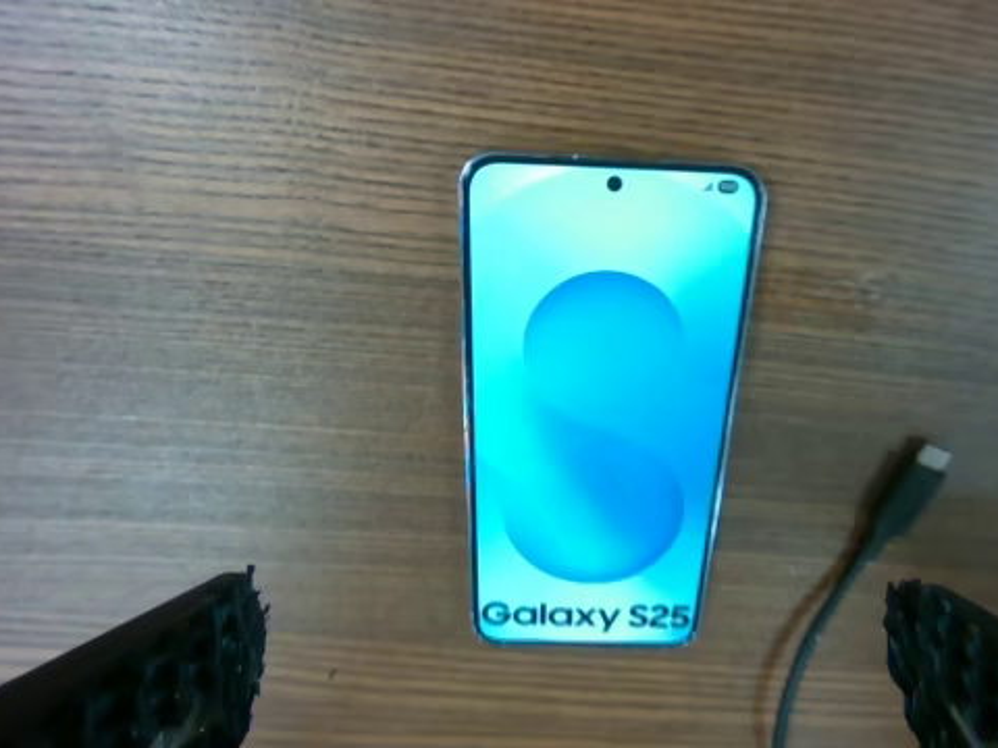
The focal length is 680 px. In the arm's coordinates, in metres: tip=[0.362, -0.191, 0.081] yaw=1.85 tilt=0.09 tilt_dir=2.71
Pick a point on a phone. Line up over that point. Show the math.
Phone: pixel (610, 242)
Where the gripper would land: (567, 383)
Gap right in the image ≈ 0.010 m
Gap up in the image ≈ 0.036 m
Image right, in the arm's axes = (cos(yaw), sin(yaw)) = (cos(1.85), sin(1.85)) = (-0.276, 0.961)
Image up, in the arm's axes = (-sin(yaw), cos(yaw)) = (-0.961, -0.276)
Move = gap right × image right + gap up × image up = 0.010 × (-0.276, 0.961) + 0.036 × (-0.961, -0.276) = (-0.037, 0.000) m
Target = tip + move = (0.362, -0.191) + (-0.037, 0.000) = (0.325, -0.191) m
Distance to move = √((-0.037)² + 0.000²) = 0.037 m
Lined up before the move (within 0.02 m)? 0.037 ≥ 0.02, so no
